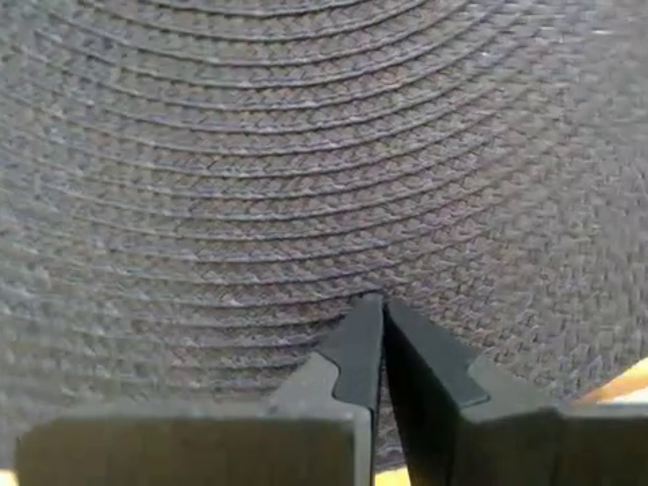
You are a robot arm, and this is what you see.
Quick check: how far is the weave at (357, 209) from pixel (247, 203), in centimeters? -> Around 2.5 cm.
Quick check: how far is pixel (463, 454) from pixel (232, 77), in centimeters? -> Around 8.8 cm.
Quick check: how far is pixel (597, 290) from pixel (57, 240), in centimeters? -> Around 13.1 cm.
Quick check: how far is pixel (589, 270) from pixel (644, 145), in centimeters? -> Around 3.6 cm.
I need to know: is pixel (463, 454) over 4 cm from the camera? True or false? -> True
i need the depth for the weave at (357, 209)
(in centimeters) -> Depth: 10.4 cm.
